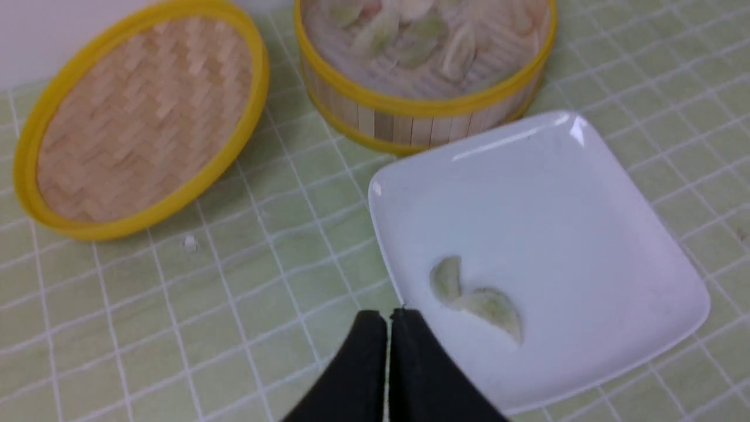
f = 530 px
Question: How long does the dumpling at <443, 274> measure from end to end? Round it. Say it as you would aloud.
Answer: Four centimetres

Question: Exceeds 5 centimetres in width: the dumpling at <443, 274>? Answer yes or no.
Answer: No

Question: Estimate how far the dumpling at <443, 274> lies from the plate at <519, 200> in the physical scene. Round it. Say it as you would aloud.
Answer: Eleven centimetres

